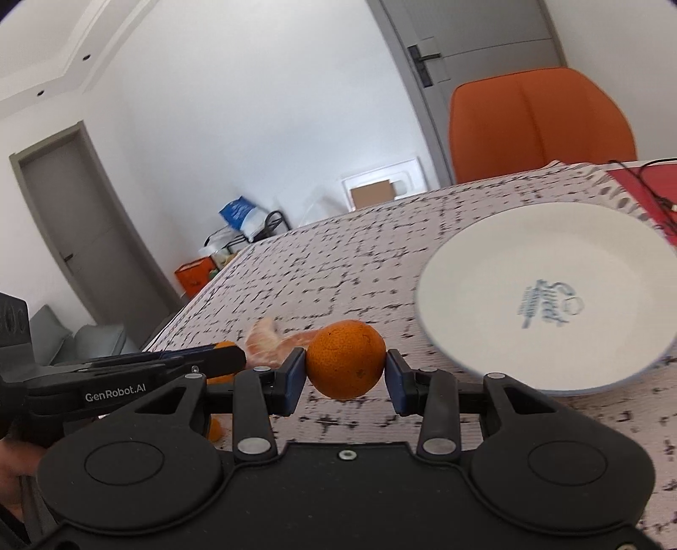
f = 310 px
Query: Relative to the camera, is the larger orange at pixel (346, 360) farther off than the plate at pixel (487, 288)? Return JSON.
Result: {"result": false}
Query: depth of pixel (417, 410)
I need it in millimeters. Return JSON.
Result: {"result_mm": 91}
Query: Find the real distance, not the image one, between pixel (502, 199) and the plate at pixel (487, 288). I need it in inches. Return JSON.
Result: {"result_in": 7.3}
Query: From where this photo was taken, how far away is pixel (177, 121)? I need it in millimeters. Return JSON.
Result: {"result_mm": 1828}
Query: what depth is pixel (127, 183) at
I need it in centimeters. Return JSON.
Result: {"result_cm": 219.7}
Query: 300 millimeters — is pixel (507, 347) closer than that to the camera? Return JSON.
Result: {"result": true}
